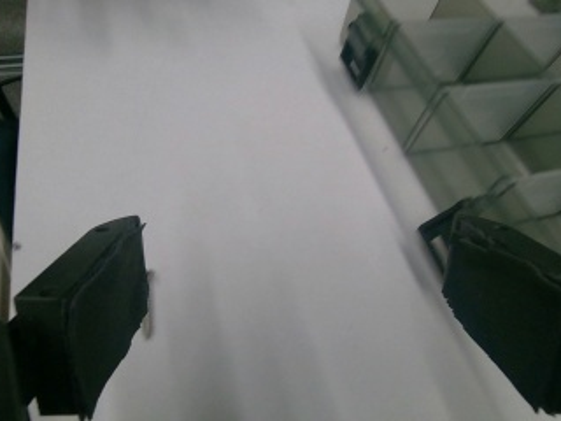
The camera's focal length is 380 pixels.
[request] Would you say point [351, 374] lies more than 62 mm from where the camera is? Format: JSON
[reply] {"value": true}
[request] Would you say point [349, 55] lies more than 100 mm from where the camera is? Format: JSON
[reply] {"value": true}
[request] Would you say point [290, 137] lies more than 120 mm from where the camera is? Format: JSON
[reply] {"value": true}
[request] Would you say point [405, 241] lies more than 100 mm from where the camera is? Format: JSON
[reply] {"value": true}
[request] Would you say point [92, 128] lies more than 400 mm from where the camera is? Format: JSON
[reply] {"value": false}
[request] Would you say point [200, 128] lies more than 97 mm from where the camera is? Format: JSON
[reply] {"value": true}
